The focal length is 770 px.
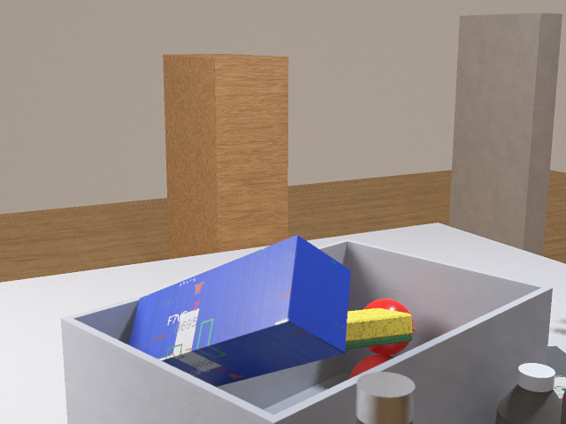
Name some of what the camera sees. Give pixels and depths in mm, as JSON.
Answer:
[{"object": "box", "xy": [249, 314], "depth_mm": 580}]

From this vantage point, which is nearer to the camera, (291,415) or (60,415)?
(291,415)

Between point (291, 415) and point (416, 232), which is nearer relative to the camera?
point (291, 415)

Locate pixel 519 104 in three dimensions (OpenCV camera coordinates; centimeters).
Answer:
(83.6, -38.0, 272.4)

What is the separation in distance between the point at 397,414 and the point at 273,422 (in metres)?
0.120

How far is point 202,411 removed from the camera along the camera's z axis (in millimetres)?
534

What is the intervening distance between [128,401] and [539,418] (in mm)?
338

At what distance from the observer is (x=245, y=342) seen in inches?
23.02

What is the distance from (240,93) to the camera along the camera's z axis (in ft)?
9.111

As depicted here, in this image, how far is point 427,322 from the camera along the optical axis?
85.0 centimetres

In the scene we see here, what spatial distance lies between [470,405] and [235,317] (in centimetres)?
22.7

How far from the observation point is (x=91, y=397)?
25.35 inches

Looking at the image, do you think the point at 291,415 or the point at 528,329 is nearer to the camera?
the point at 291,415

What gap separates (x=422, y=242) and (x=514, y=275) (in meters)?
0.252

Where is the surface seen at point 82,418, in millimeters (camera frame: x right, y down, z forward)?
(-172, 177, 661)

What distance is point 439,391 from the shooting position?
2.045 feet

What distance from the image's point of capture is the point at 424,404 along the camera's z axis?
0.609 metres

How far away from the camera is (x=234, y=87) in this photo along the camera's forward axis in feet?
9.058
